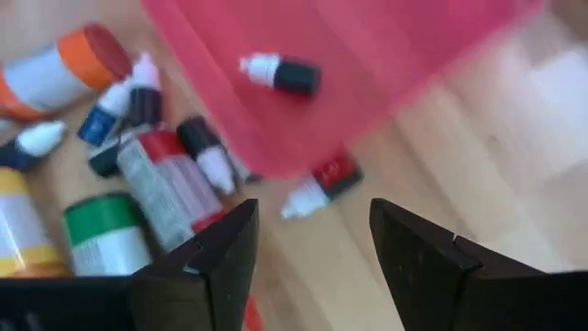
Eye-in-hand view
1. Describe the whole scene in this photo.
A dark two-fingered gripper reaches in from the bottom edge over a pale wooden surface. Small bottles or markers with dark bodies and pale tips are scattered about, along with larger orange, green, yellow and red-and-clear containers on the left. A pinkish-red tray at the top holds one small dark item with a white end.
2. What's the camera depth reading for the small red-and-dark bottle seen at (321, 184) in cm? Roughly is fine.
The distance from the camera to the small red-and-dark bottle seen at (321, 184) comes out to 17 cm.
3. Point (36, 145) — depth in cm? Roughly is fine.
The camera sees point (36, 145) at a depth of 19 cm.
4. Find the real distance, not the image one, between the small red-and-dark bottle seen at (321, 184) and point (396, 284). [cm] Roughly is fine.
As the crow flies, the small red-and-dark bottle seen at (321, 184) to point (396, 284) is 8 cm.
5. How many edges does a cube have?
Twelve
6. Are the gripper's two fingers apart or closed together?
Apart
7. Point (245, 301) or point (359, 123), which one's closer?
Of point (359, 123) and point (245, 301), the lower depth value goes to point (245, 301).
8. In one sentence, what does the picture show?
A blurry close view of a black gripper above a light wooden surface with assorted colourful containers and a pinkish-red tray.
